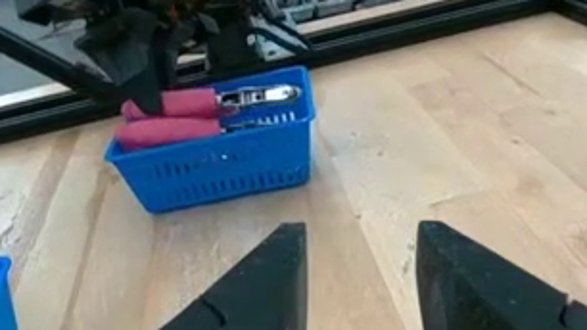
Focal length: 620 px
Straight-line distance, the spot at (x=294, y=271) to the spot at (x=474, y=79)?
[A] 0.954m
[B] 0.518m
[B] 0.518m

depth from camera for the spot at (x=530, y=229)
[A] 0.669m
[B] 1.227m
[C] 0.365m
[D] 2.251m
[C] 0.365m

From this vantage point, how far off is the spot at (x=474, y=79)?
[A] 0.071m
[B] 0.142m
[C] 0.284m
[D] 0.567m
[D] 0.567m

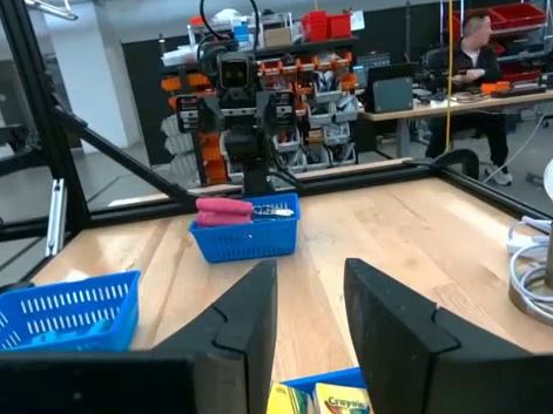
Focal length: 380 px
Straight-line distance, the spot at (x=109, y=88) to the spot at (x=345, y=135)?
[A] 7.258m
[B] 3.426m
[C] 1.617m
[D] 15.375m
[B] 3.426m

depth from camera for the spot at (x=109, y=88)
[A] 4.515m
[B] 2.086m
[A] 4.515m

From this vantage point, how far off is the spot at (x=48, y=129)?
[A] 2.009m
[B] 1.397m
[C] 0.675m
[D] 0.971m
[C] 0.675m

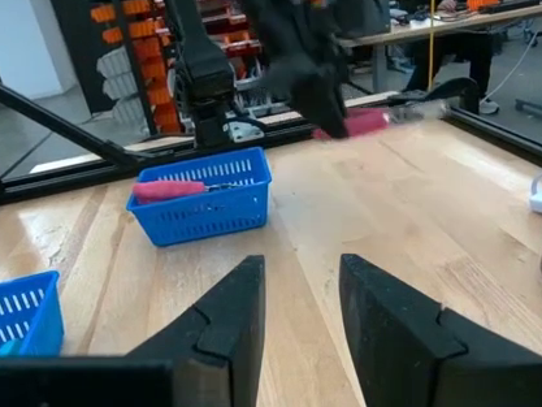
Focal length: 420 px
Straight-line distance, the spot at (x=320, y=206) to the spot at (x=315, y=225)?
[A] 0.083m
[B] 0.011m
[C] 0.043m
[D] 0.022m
[C] 0.043m

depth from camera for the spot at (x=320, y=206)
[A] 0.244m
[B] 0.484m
[B] 0.484m

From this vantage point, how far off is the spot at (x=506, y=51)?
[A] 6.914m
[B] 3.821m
[B] 3.821m

